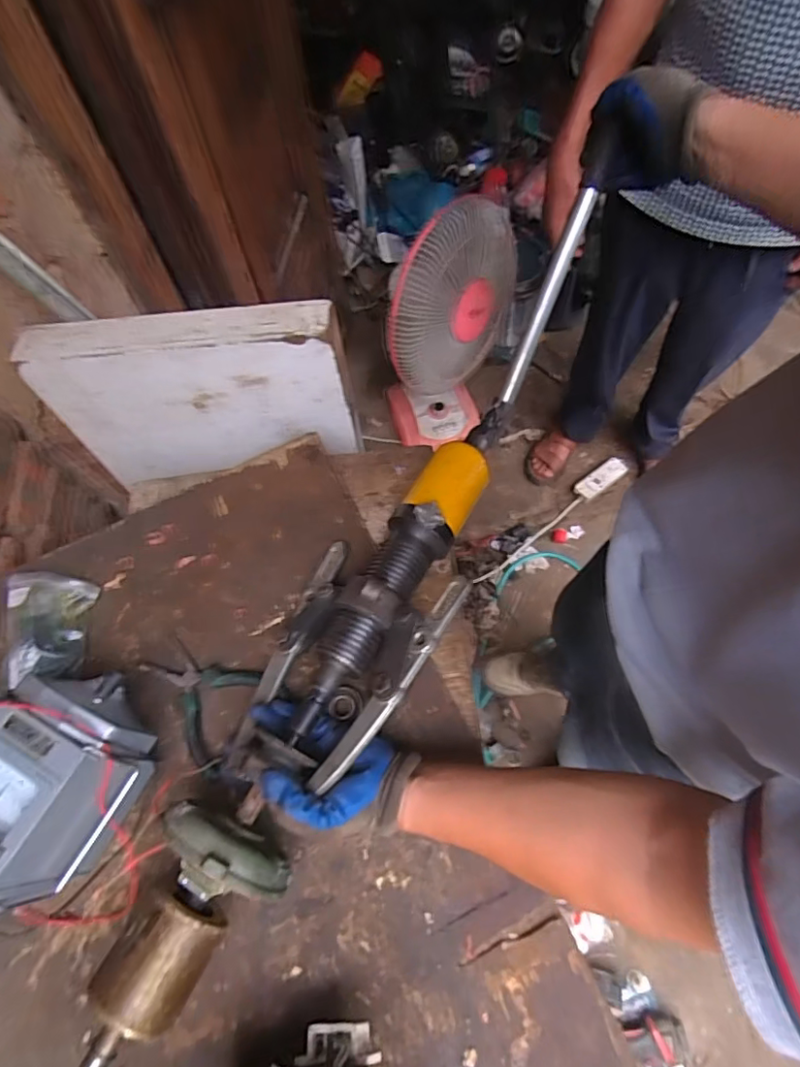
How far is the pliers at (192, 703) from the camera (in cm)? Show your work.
Edges: (140, 670), (261, 671)
Actual span across the view ≈ 12.2 cm
Span in the image = √((261 − 140)² + (671 − 670)²) = 121 px
Focal length ≈ 540 px
Depth = focal length × actual span / span in the image = 540 × 12.2 / 121 = 54.4 cm
